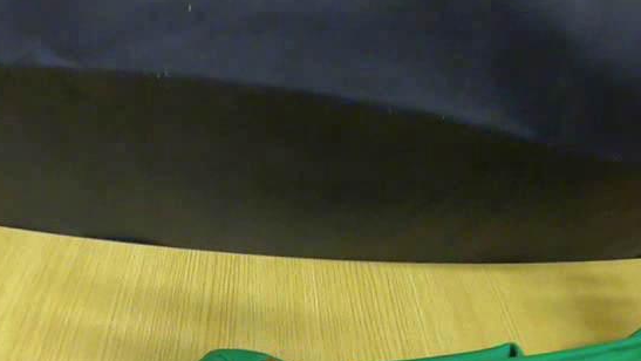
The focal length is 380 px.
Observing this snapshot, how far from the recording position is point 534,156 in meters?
0.268

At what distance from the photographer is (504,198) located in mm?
296

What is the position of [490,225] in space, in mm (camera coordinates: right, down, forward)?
(156, 44, 316)

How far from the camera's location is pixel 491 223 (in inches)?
12.36

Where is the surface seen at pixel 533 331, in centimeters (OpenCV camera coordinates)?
(19.5, 14.4, 26.8)

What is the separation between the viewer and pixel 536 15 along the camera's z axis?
198 millimetres

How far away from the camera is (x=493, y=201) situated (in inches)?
11.68

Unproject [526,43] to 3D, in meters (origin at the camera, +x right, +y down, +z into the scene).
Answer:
(0.143, -0.104, 0.212)

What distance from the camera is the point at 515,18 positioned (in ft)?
0.667

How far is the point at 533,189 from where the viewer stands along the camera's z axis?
0.292m

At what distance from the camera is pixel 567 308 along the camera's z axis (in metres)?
0.298

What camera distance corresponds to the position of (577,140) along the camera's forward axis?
0.830ft
